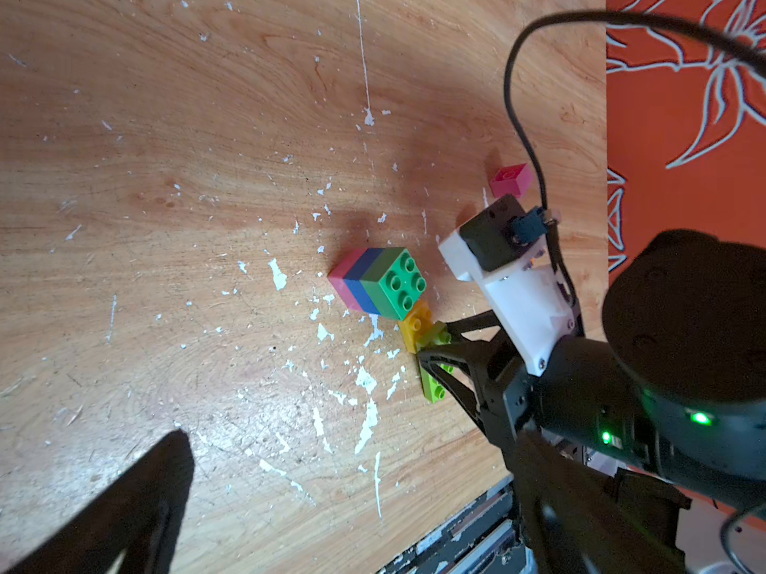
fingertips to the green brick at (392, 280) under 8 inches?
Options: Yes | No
Yes
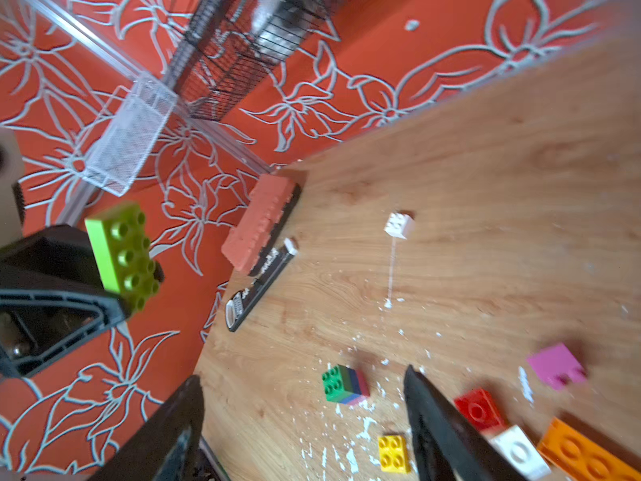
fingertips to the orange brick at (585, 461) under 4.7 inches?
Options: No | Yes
No
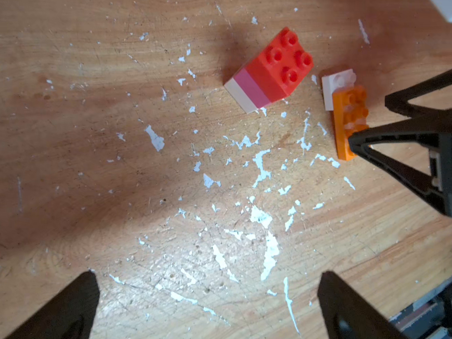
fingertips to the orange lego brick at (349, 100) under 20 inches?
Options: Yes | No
Yes
